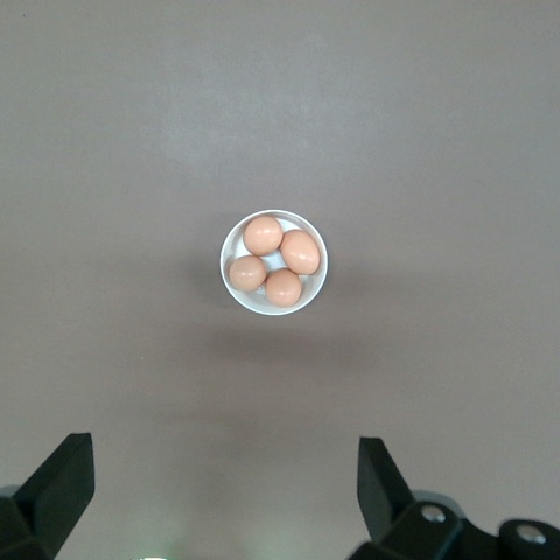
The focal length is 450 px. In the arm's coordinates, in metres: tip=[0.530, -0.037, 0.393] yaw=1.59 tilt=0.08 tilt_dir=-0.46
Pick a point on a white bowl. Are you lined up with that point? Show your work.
White bowl: pixel (254, 302)
Where the gripper would land: (258, 276)
Gap right in the picture: about -0.005 m
Gap up in the picture: about -0.032 m
Picture right, in the arm's axes = (cos(yaw), sin(yaw)) = (cos(1.59), sin(1.59)) = (-0.019, 1.000)
Picture up, in the arm's axes = (-sin(yaw), cos(yaw)) = (-1.000, -0.019)
Move = gap right * picture right + gap up * picture up = -0.005 * (-0.019, 1.000) + (-0.032) * (-1.000, -0.019) = (0.032, -0.004) m
New position = tip + move = (0.530, -0.037) + (0.032, -0.004) = (0.562, -0.041) m
Distance to move = sqrt(0.032^2 + (-0.004)^2) = 0.032 m
Lined up (within 0.02 m)? 0.032 >= 0.02, so no
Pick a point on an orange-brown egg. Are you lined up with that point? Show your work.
Orange-brown egg: pixel (284, 286)
Where the gripper would land: (258, 276)
Gap right in the picture: about 0.029 m
Gap up in the picture: about -0.012 m
Picture right, in the arm's axes = (cos(yaw), sin(yaw)) = (cos(1.59), sin(1.59)) = (-0.019, 1.000)
Picture up, in the arm's axes = (-sin(yaw), cos(yaw)) = (-1.000, -0.019)
Move = gap right * picture right + gap up * picture up = 0.029 * (-0.019, 1.000) + (-0.012) * (-1.000, -0.019) = (0.011, 0.029) m
New position = tip + move = (0.530, -0.037) + (0.011, 0.029) = (0.541, -0.008) m
Distance to move = sqrt(0.011^2 + 0.029^2) = 0.031 m
Lined up (within 0.02 m)? 0.031 >= 0.02, so no
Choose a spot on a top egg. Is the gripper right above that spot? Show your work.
Top egg: pixel (263, 233)
Where the gripper would land: (258, 276)
Gap right in the picture: about 0.006 m
Gap up in the picture: about 0.048 m
Picture right, in the arm's axes = (cos(yaw), sin(yaw)) = (cos(1.59), sin(1.59)) = (-0.019, 1.000)
Picture up, in the arm's axes = (-sin(yaw), cos(yaw)) = (-1.000, -0.019)
Move = gap right * picture right + gap up * picture up = 0.006 * (-0.019, 1.000) + 0.048 * (-1.000, -0.019) = (-0.048, 0.005) m
New position = tip + move = (0.530, -0.037) + (-0.048, 0.005) = (0.482, -0.032) m
Distance to move = sqrt((-0.048)^2 + 0.005^2) = 0.048 m
Lined up (within 0.02 m)? 0.048 >= 0.02, so no
